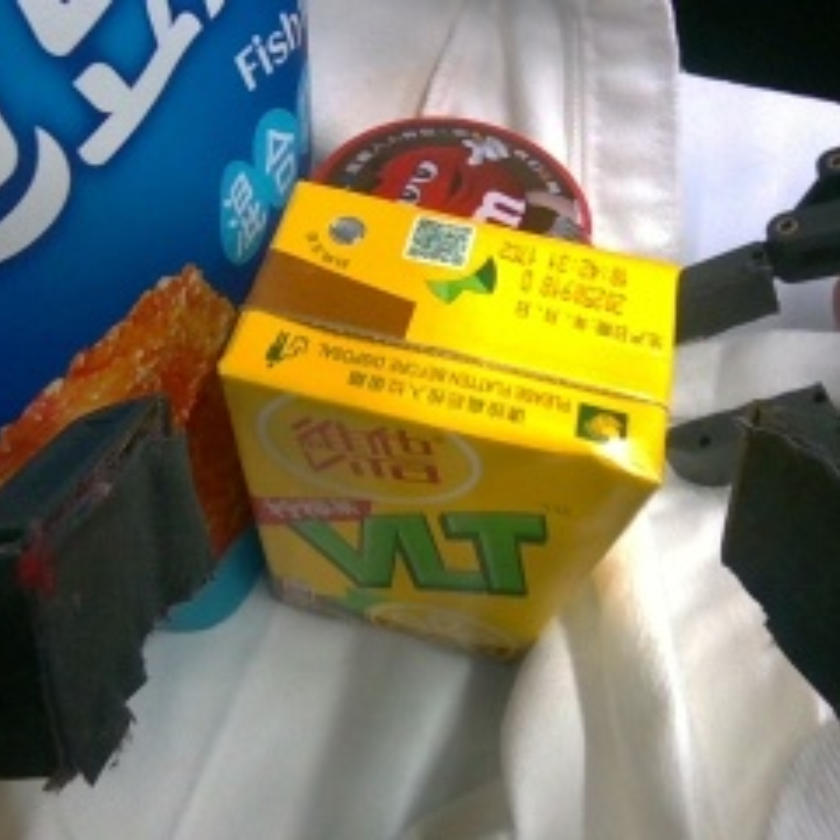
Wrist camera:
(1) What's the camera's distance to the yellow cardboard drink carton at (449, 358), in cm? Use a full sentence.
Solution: The estimated depth of the yellow cardboard drink carton at (449, 358) from the camera is 10.8 cm.
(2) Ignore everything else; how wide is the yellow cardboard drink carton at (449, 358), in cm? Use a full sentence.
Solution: The yellow cardboard drink carton at (449, 358) is approximately 6.1 cm in width.
